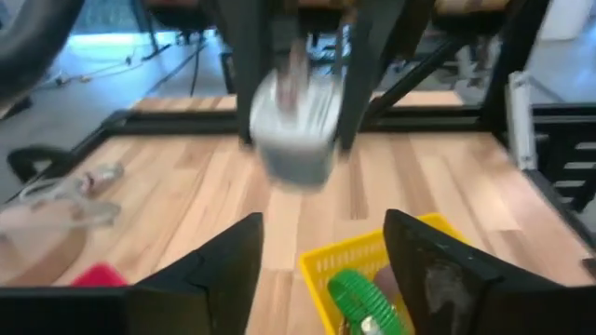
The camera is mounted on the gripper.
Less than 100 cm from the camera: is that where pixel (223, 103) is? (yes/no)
yes
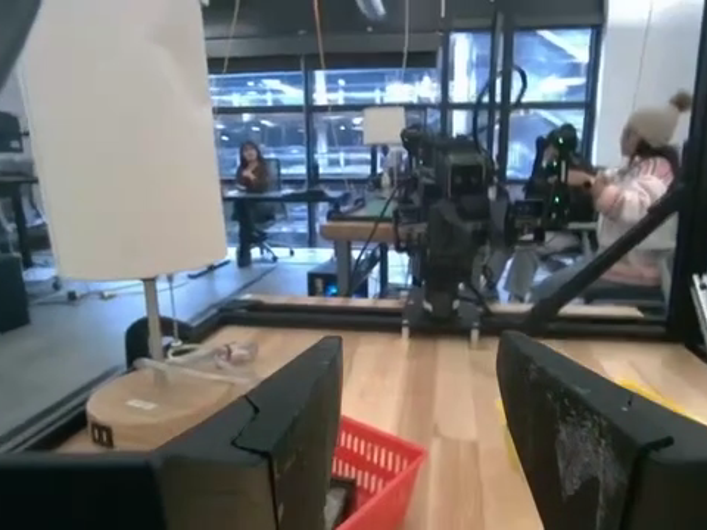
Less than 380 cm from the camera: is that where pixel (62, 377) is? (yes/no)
yes
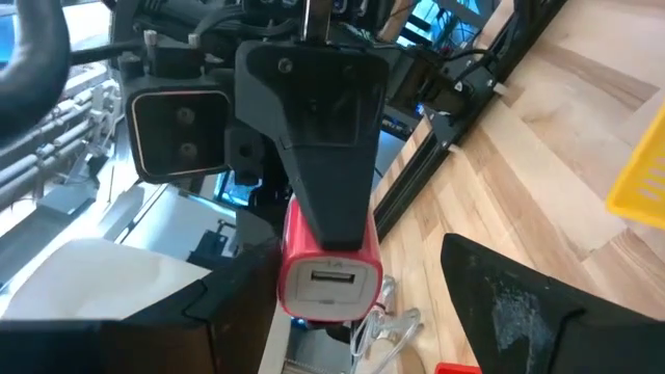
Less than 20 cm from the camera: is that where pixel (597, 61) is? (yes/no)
no
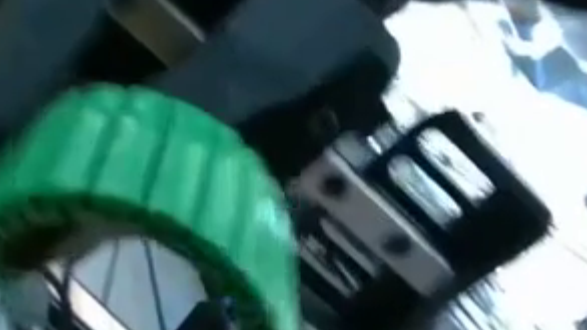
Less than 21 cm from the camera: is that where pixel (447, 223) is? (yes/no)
yes
